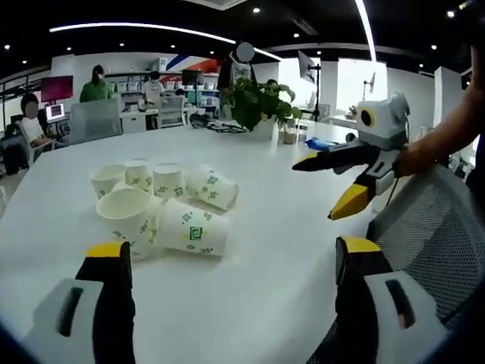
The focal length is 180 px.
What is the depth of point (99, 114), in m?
1.19
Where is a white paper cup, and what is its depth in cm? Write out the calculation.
Location: (209, 187)
Edge pixels: (188, 177), (237, 197)
Size in the image = sqrt((237 - 188)^2 + (197 - 177)^2) = 53 px
Real size ≈ 9.8 cm
Distance = focal length * real size / size in the image = 180 * 9.8 / 53 = 33.3 cm
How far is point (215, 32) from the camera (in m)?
4.05
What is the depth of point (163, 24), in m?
2.81
